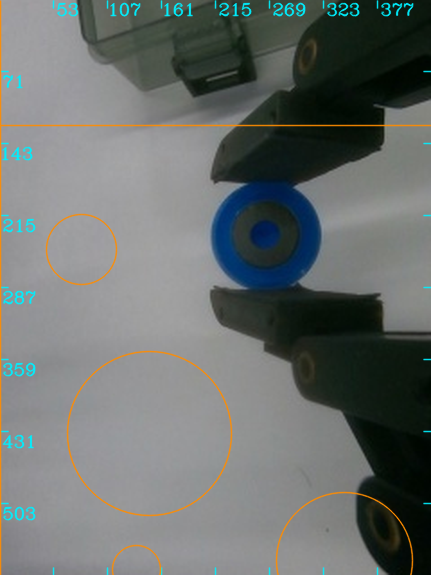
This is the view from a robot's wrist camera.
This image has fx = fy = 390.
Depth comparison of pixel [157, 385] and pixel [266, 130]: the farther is pixel [157, 385].
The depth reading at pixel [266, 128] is 69 mm.
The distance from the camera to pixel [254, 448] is 160 mm.
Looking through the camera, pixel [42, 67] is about 177 mm away.
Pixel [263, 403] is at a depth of 158 mm.
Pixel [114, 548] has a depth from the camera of 178 mm.
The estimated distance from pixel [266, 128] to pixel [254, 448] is 131 mm.
